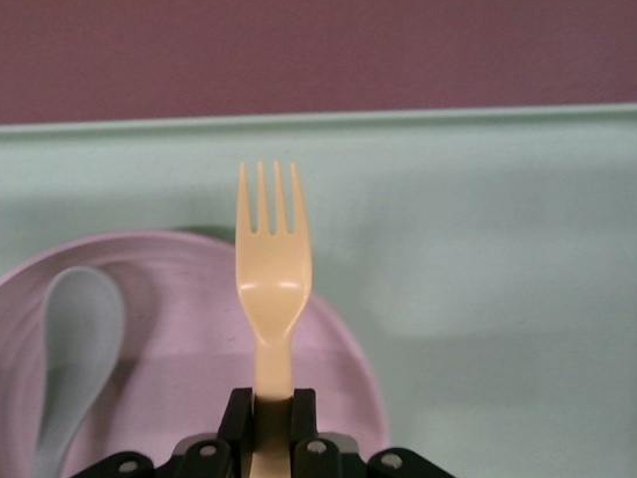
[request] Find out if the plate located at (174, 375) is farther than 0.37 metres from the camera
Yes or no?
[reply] no
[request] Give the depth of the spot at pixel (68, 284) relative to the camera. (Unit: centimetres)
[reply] I'd estimate 19.4 centimetres.
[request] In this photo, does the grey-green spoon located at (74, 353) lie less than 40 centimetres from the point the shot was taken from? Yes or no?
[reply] yes
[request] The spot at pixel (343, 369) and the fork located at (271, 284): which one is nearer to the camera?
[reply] Looks like the fork located at (271, 284).
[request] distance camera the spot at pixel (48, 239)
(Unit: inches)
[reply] That's 7.9 inches.
